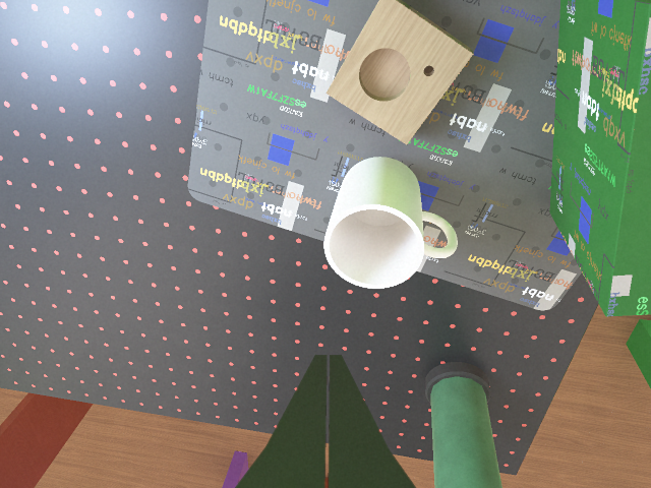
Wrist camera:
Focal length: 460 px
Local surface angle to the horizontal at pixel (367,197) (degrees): 90 degrees
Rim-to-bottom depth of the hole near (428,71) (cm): 1.3cm
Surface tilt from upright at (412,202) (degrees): 1 degree
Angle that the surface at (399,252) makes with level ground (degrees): 90 degrees
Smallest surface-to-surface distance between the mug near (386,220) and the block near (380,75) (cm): 2.8cm
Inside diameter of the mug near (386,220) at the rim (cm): 8.3cm
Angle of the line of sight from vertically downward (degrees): 34 degrees
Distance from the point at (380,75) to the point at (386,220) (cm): 16.4cm
